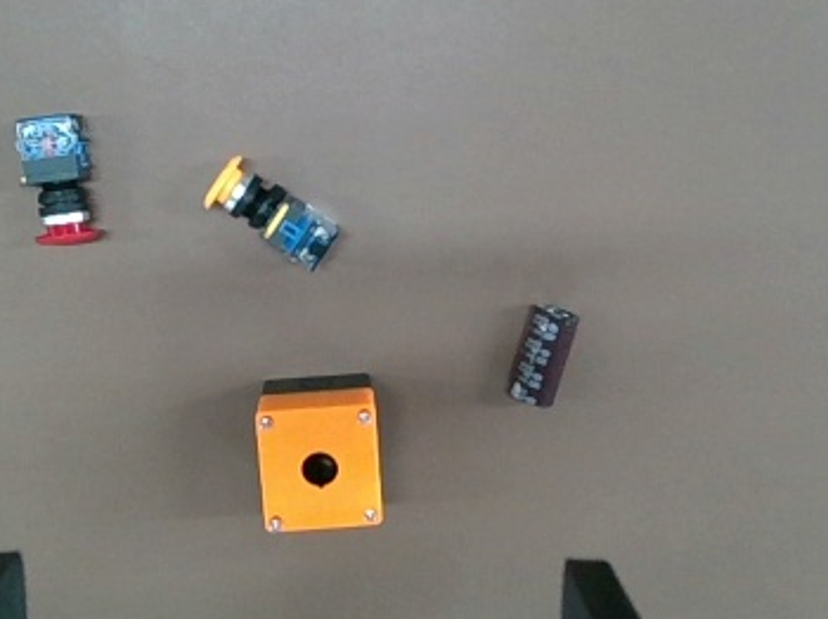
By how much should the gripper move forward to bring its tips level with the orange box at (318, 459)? 389 millimetres
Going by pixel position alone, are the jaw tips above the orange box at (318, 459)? no
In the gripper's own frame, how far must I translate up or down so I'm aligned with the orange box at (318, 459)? down by 115 millimetres
